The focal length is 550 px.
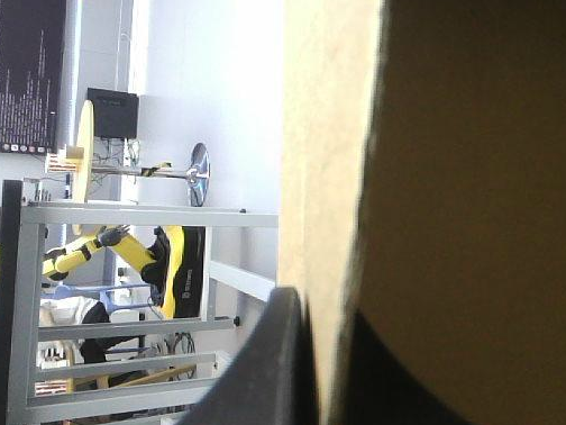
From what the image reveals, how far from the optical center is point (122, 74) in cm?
390.4

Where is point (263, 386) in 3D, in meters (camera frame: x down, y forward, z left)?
(0.024, 0.080, 0.003)

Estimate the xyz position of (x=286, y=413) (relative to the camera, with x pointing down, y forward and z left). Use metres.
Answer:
(0.026, 0.074, -0.001)

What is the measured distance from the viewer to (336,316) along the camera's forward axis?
0.079m

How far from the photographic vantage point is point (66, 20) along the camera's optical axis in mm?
3731

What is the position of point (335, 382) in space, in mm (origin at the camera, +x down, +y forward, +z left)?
(23, 78, -7)

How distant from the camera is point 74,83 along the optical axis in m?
3.765

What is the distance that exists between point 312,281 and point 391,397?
26 millimetres

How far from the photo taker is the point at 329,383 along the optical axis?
0.081 meters

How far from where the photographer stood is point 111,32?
3.849 metres

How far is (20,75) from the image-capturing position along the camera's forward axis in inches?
144.12

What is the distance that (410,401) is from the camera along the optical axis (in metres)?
0.075

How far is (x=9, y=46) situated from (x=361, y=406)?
161.75 inches

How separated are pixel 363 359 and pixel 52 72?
406.9 cm

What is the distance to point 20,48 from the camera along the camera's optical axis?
11.954 ft
